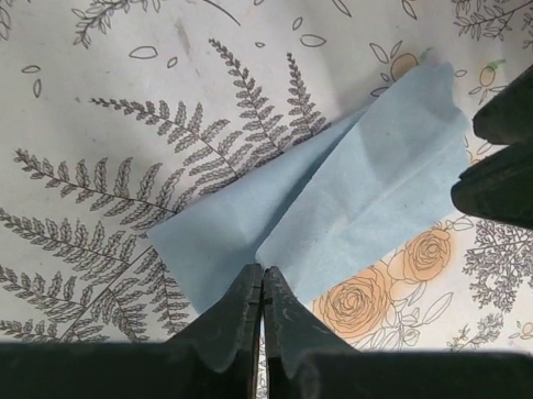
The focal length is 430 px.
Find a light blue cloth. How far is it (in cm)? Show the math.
Pixel: (334, 204)
Endpoints: (186, 293), (467, 120)
Apparent size = √((467 - 186)² + (293 - 120)²) = 330 px
Actual size ≈ 13.6 cm
Distance from the camera = focal length · actual size / apparent size = 430 · 13.6 / 330 = 17.7 cm
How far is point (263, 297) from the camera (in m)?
0.115
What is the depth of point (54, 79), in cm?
13.0
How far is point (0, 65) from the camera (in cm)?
12.5
